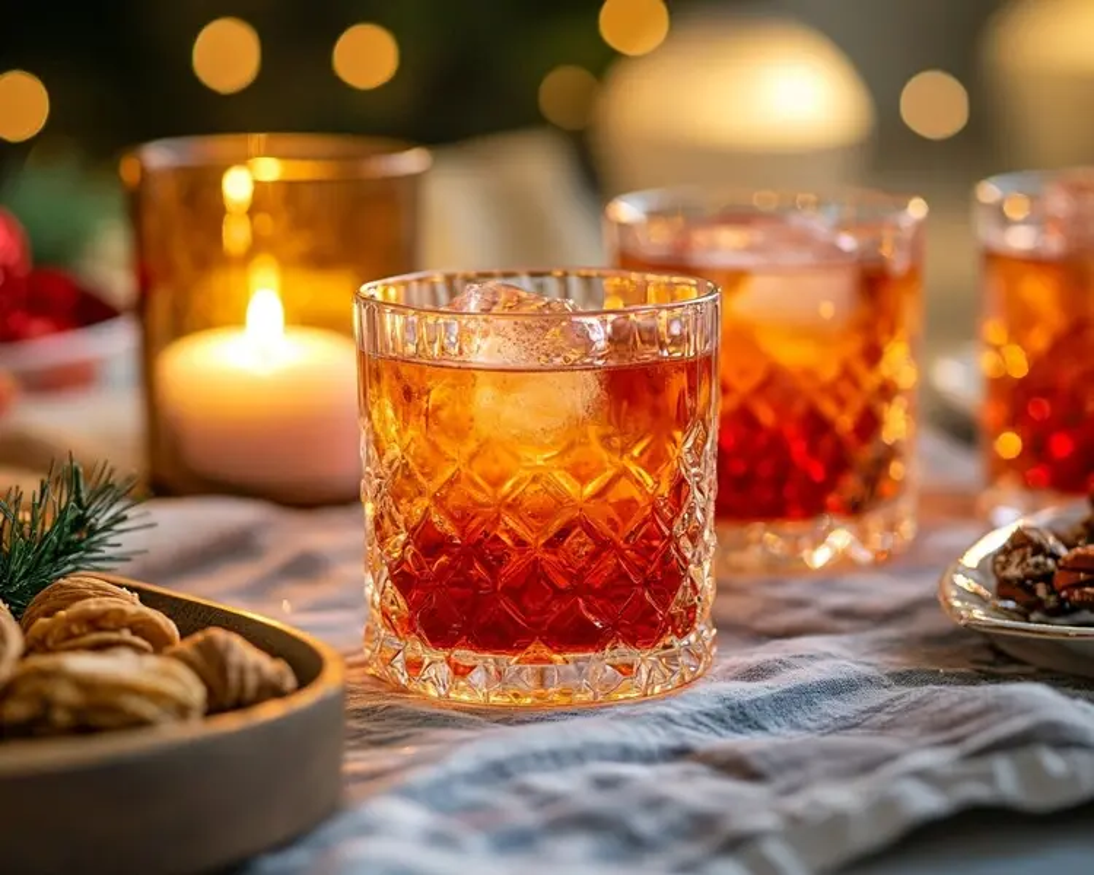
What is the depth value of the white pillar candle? ~85.9 centimetres.
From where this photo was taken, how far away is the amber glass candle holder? ~86.4 centimetres.
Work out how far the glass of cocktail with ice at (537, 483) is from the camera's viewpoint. ~65.4 centimetres.
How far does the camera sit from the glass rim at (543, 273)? ~71.1 centimetres.
